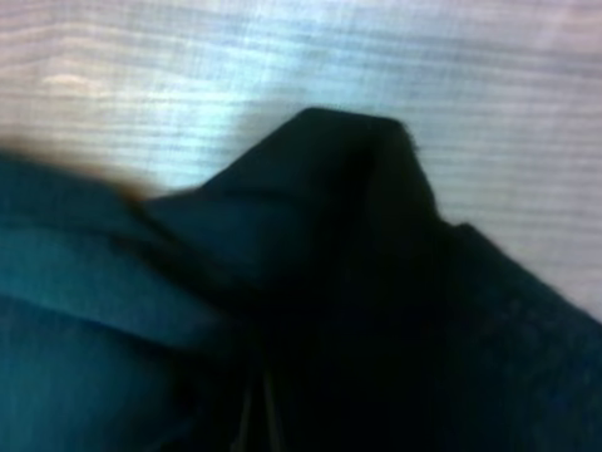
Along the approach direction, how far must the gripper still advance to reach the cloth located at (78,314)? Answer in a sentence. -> For the fingertips to be even with the cloth located at (78,314), the arm must advance 0.9in.
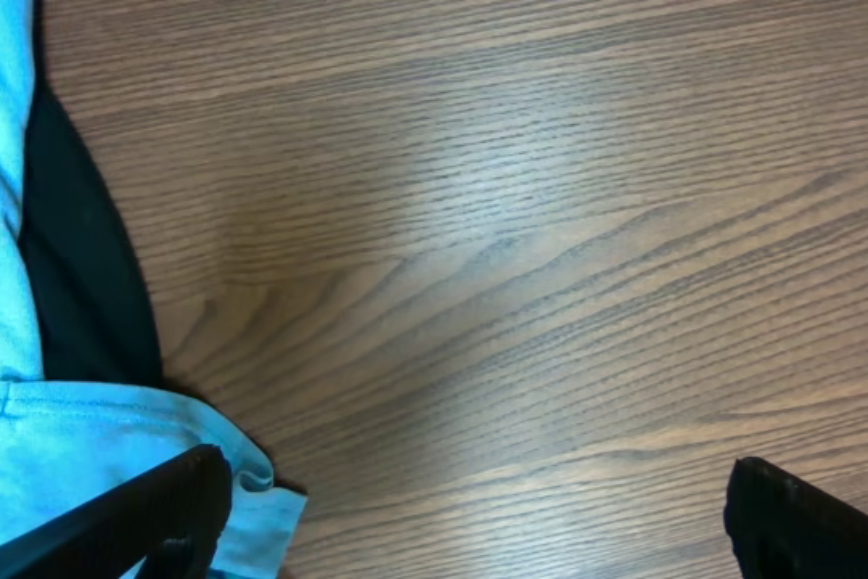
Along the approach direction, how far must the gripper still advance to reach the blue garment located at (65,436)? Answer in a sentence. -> For the fingertips to be even with the blue garment located at (65,436), the arm must advance 3.9in.
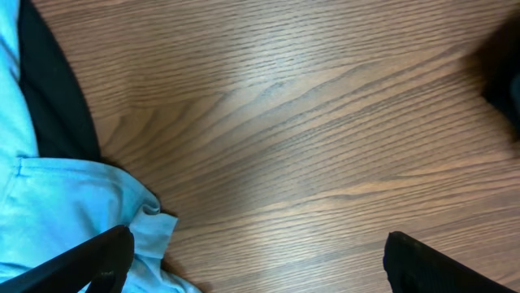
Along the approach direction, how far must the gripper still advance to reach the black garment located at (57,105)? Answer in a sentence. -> For the fingertips to be even with the black garment located at (57,105), the arm must advance 5.6in.
